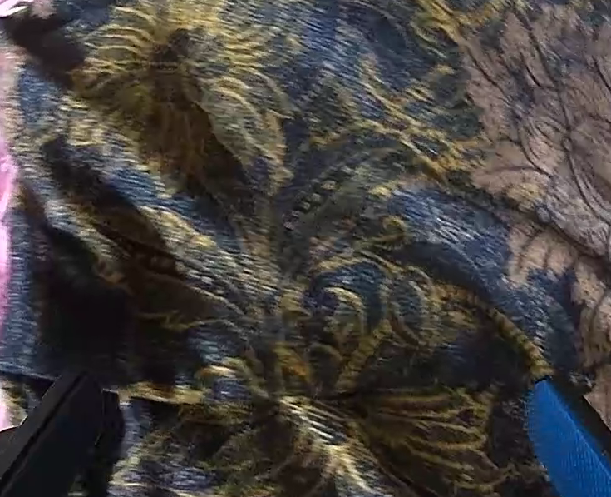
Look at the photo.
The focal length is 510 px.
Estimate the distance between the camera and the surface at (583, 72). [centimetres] around 16.4 cm
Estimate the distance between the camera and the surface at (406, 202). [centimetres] around 15.8 cm
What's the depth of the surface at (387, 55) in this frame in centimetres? around 16.3 cm
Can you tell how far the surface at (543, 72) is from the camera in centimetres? around 16.4 cm
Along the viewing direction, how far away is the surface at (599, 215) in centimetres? around 15.3 cm
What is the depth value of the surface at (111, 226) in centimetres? around 14.7 cm
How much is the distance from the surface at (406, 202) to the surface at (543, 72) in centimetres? around 7.4 cm
